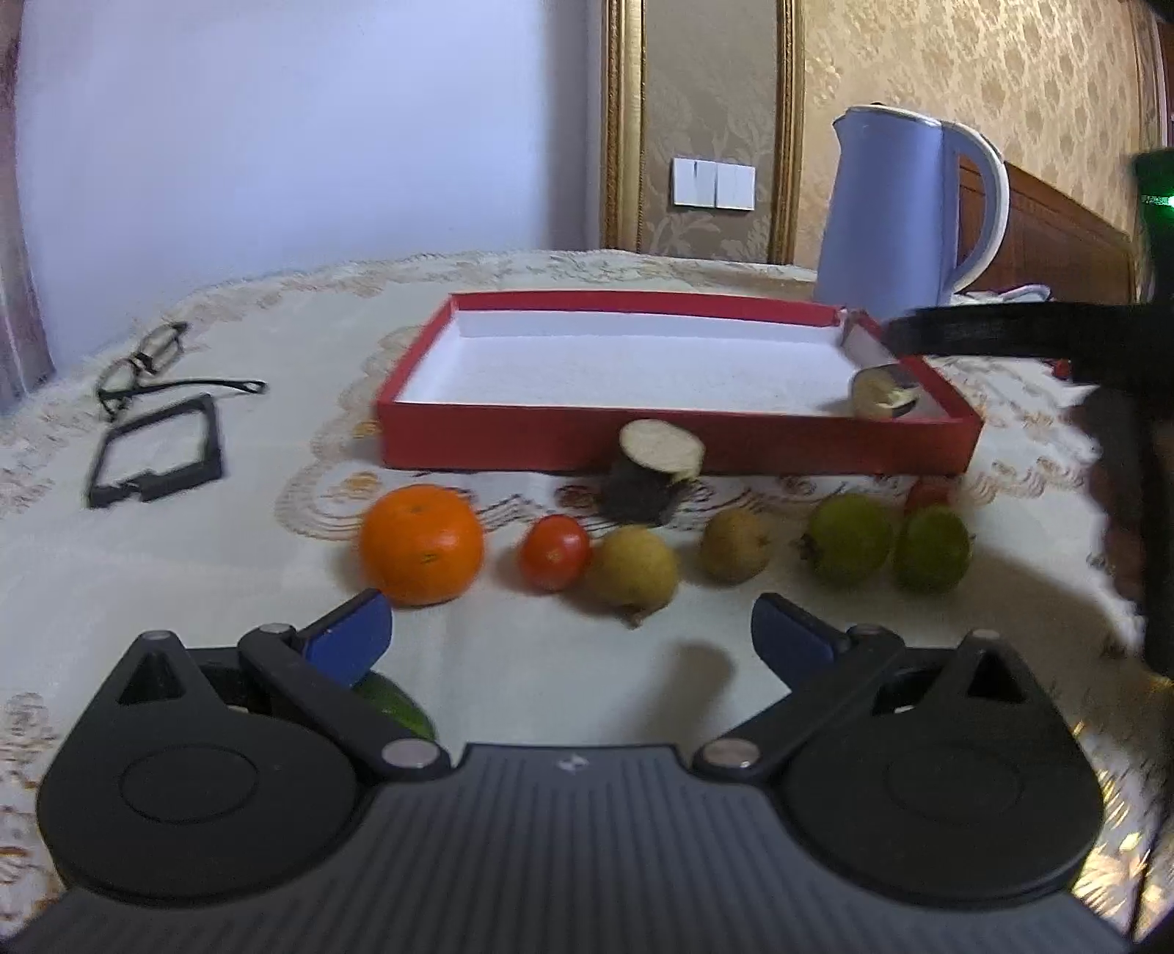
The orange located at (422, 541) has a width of 4.0 cm.
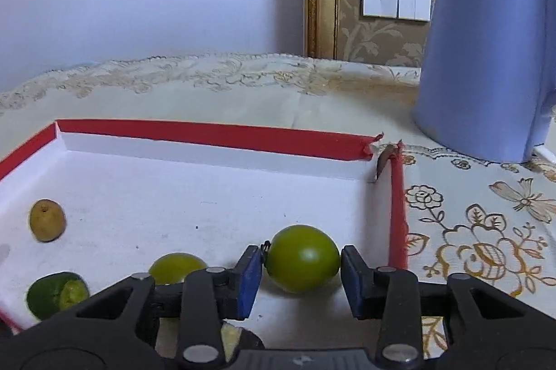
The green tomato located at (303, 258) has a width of 3.0 cm.
